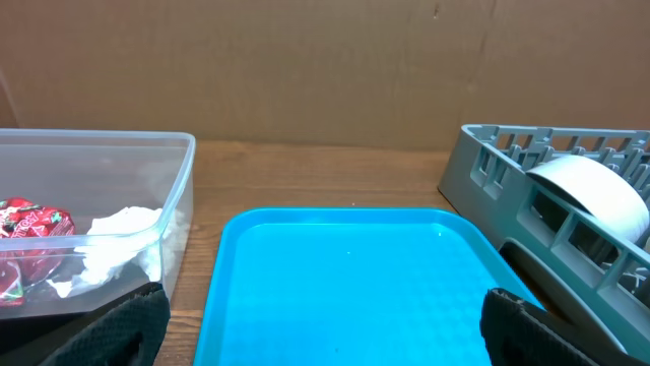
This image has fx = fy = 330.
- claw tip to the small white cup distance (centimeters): 31.6
